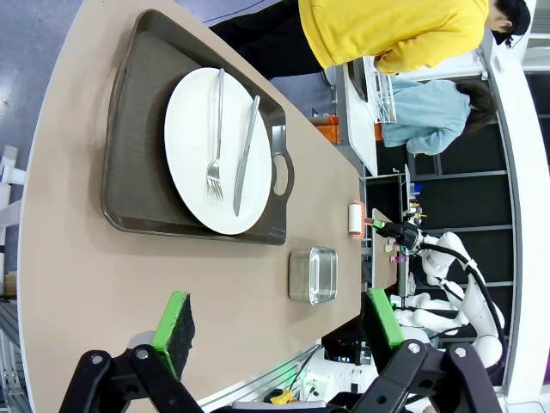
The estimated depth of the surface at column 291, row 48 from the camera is 1032mm.
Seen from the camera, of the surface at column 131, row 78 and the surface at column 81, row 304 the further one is the surface at column 131, row 78.
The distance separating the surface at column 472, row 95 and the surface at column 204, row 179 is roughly 1949mm.
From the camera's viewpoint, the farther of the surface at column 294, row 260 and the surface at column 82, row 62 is the surface at column 294, row 260.
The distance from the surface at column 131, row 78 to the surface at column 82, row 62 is 70mm.
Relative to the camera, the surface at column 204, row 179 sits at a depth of 427mm.
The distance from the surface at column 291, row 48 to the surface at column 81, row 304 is 1062mm.
